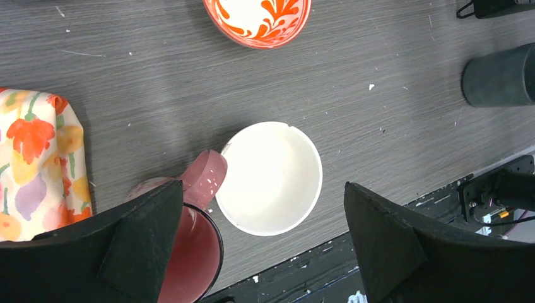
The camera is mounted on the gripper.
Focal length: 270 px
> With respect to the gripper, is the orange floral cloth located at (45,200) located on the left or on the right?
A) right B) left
B)
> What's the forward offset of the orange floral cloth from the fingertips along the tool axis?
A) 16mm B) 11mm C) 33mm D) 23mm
C)
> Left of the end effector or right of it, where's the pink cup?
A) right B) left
B)
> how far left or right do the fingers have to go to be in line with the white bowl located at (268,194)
Right 4mm
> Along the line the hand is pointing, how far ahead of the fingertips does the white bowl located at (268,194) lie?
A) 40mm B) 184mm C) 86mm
C)
